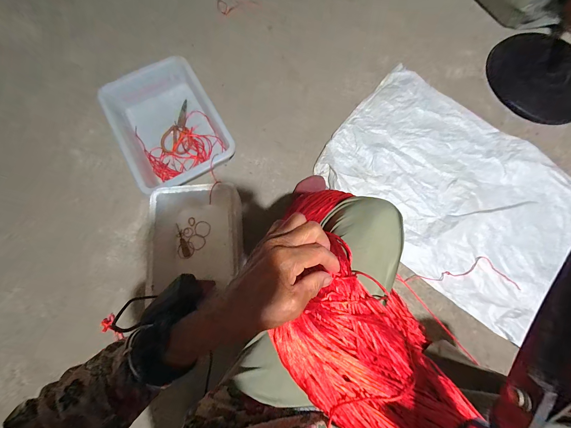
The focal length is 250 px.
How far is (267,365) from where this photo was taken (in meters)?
0.314

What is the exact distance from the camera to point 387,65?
3.159ft

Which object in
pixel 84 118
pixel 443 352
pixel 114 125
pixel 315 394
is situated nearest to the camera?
pixel 315 394

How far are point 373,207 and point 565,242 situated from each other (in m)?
0.926

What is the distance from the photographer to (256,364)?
319 mm

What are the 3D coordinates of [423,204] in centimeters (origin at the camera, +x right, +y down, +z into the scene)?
(44.4, -3.2, 80.0)

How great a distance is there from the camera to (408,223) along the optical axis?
0.782 m

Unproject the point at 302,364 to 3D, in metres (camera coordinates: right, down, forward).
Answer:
(0.019, 0.167, 0.275)

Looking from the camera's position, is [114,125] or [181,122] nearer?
[114,125]

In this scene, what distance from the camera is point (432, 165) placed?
84.1 cm

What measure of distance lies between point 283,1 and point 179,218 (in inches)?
40.14

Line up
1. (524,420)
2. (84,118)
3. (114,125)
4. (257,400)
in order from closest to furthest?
1. (524,420)
2. (257,400)
3. (114,125)
4. (84,118)

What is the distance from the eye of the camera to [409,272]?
2.500 feet

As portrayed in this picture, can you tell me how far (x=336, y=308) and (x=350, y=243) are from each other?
0.266 feet

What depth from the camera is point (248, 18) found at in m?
1.010

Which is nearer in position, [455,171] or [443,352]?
[443,352]

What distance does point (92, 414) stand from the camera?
215mm

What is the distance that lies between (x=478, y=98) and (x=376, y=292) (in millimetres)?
1032

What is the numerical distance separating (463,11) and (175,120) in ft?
4.190

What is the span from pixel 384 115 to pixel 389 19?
50.2cm

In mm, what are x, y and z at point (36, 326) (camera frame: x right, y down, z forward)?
(-741, 334, 740)

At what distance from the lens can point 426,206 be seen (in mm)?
798

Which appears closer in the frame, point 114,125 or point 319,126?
point 114,125
